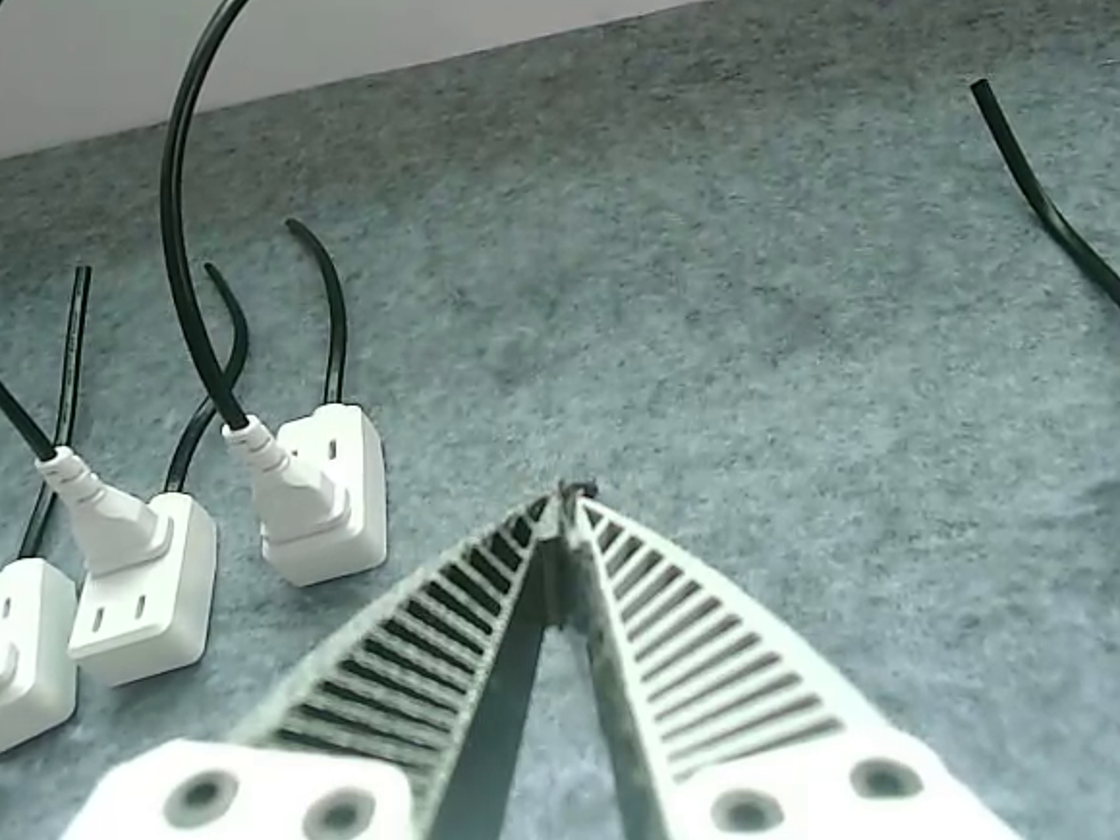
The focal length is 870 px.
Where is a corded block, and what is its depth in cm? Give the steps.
Position in the image: (24, 603)
Opposite edges: (26, 560), (26, 740)
Size in the image = 740 - 560 = 180 px
True size ~ 5.1 cm
Distance = focal length * true size / size in the image = 870 * 5.1 / 180 = 24.6 cm
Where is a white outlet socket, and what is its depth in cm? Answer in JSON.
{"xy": [143, 613], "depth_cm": 23.0}
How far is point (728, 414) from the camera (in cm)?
25.4
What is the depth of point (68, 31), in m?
0.424
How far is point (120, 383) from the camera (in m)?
0.327
